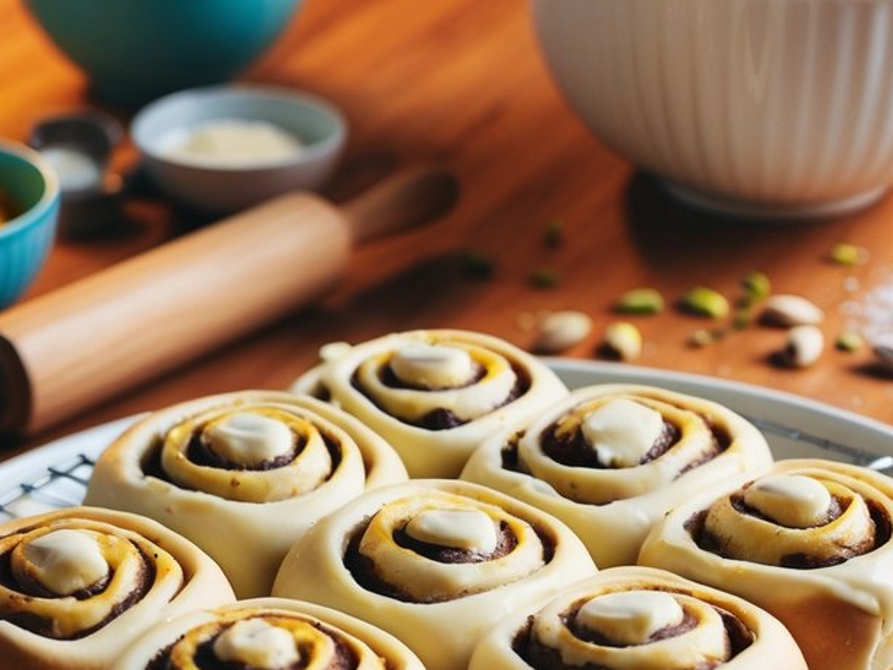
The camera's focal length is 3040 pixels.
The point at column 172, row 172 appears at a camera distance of 1045 millimetres.
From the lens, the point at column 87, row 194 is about 1046 millimetres away.
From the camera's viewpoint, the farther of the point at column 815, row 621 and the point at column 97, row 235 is the point at column 97, row 235.
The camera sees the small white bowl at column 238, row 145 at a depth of 1070 millimetres.
